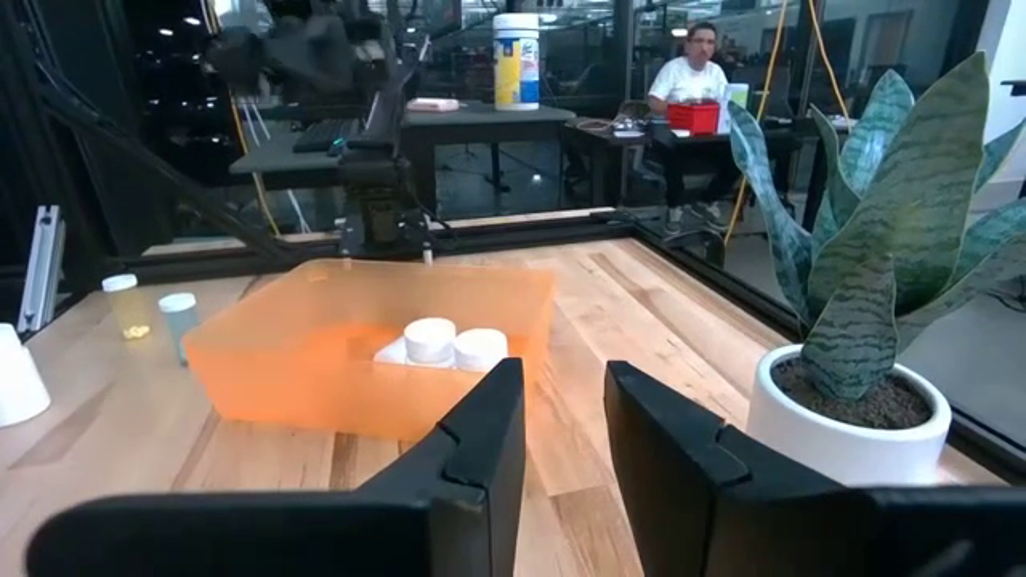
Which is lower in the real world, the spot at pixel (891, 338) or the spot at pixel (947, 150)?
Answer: The spot at pixel (891, 338)
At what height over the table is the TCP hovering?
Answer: Approximately 0.183m
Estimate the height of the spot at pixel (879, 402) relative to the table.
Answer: Approximately 0.071m
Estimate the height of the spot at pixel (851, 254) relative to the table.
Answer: Approximately 0.158m
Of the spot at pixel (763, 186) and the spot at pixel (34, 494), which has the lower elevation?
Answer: The spot at pixel (34, 494)
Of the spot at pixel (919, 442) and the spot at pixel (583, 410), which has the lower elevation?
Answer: The spot at pixel (583, 410)
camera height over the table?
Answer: Approximately 0.244m
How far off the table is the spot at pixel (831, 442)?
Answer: Approximately 0.067m
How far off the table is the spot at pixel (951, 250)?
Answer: Approximately 0.166m
